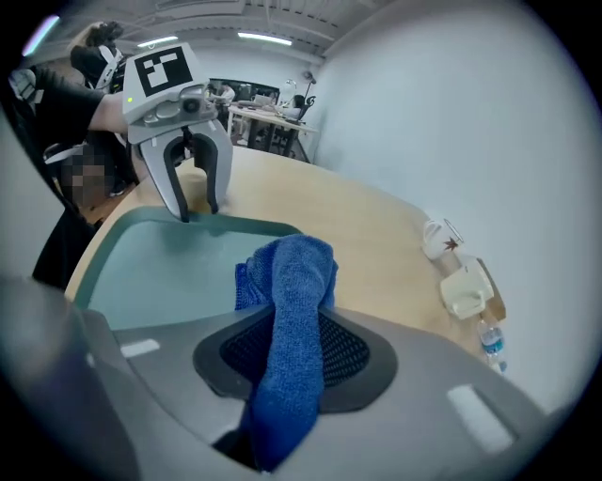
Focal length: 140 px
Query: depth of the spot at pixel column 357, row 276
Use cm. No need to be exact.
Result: 18 centimetres.
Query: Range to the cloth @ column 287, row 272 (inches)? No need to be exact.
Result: 4 inches.
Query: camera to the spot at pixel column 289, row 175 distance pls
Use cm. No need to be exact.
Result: 31 centimetres.
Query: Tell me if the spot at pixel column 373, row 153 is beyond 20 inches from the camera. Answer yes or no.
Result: Yes.
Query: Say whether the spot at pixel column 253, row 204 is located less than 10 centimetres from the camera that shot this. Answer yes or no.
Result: No.
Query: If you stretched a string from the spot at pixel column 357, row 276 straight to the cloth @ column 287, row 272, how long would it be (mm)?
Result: 116 millimetres.
